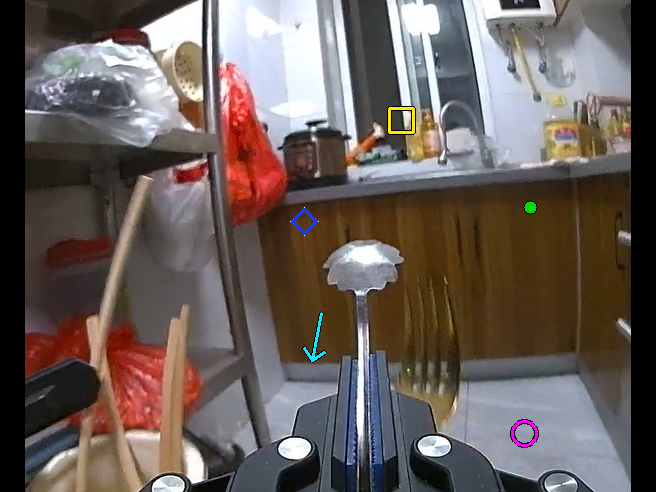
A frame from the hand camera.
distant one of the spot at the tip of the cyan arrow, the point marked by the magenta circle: the spot at the tip of the cyan arrow
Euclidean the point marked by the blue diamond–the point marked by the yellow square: 0.89 m
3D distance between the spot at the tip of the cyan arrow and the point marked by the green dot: 1.04 m
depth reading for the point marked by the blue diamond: 1.56 m
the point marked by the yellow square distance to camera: 2.06 m
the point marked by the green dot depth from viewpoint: 1.28 m
